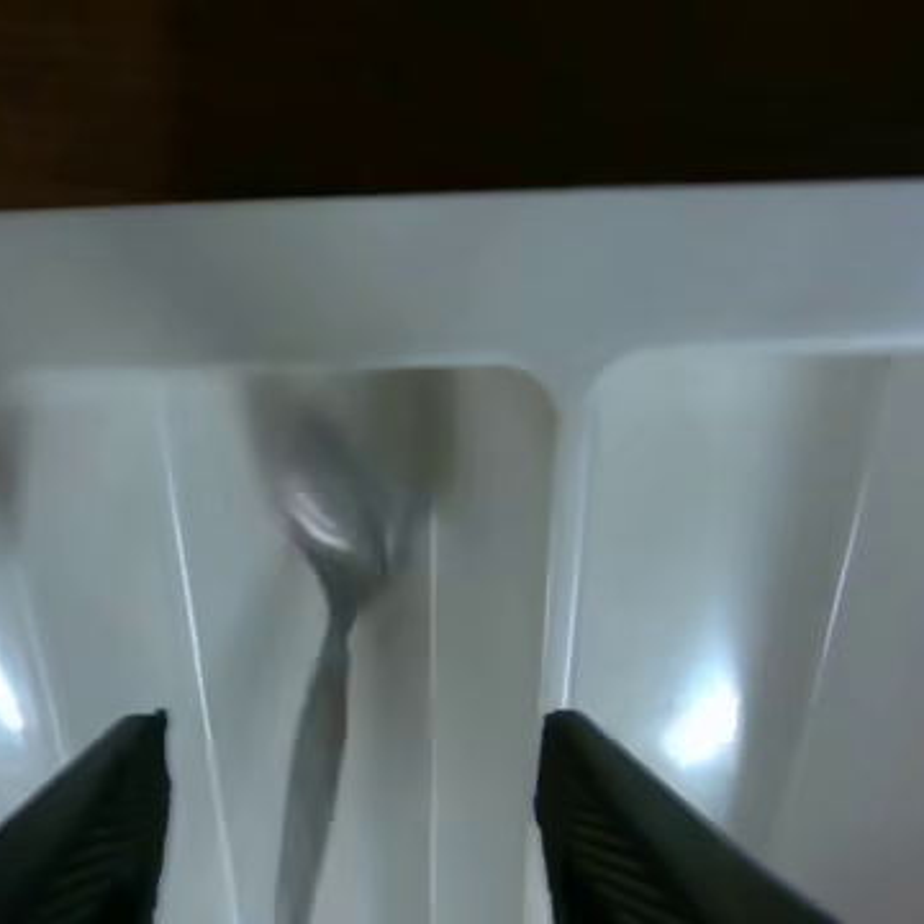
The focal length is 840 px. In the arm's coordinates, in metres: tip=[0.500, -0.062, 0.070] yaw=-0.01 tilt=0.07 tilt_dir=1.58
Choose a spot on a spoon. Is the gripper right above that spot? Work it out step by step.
Spoon: pixel (347, 514)
Where the gripper would land: (356, 491)
Error right in the picture ~ -0.002 m
Error up in the picture ~ -0.005 m
Picture right, in the arm's axes = (cos(yaw), sin(yaw)) = (cos(-0.01), sin(-0.01)) = (1.000, -0.010)
Picture up, in the arm's axes = (-sin(yaw), cos(yaw)) = (0.010, 1.000)
Move = error right * picture right + error up * picture up = -0.002 * (1.000, -0.010) + (-0.005) * (0.010, 1.000) = (-0.002, -0.005) m
Goal = tip + move = (0.500, -0.062) + (-0.002, -0.005) = (0.498, -0.067) m
Length of the move = sqrt((-0.002)**2 + (-0.005)**2) = 0.005 m
Lined up (within 0.02 m)? 0.005 < 0.02, so yes
